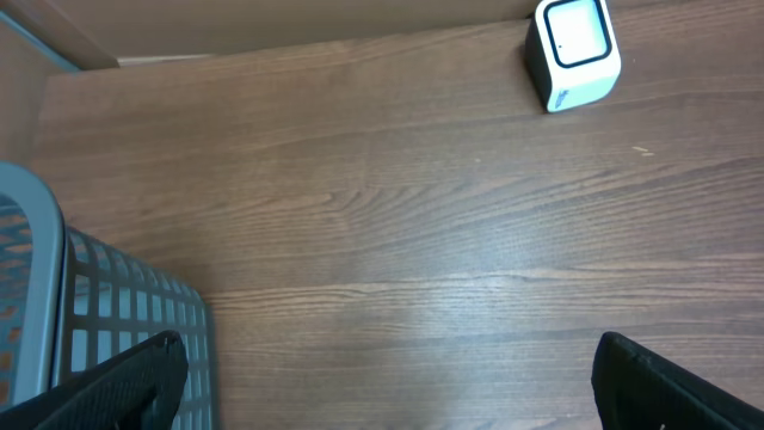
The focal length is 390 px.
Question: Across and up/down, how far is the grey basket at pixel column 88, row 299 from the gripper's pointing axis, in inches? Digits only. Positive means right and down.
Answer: (-8.2, 3.9)

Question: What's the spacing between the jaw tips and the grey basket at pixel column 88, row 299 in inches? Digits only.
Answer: 10.7

